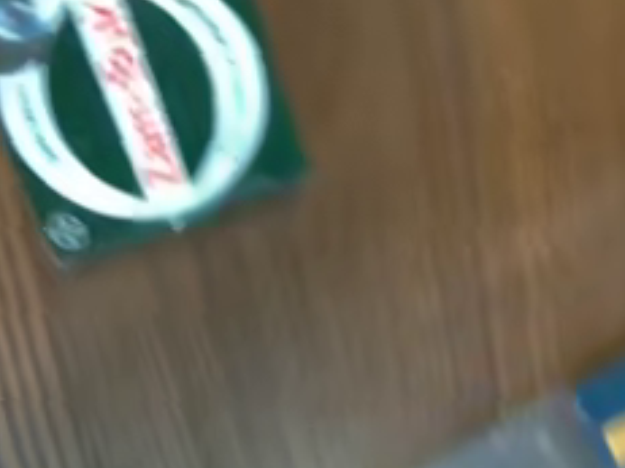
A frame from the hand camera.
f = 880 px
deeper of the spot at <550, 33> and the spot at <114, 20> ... The spot at <550, 33>
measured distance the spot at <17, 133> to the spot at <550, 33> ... 133 millimetres
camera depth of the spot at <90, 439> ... 252 millimetres
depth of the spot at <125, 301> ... 239 millimetres
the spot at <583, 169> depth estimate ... 240 millimetres
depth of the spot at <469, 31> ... 222 millimetres
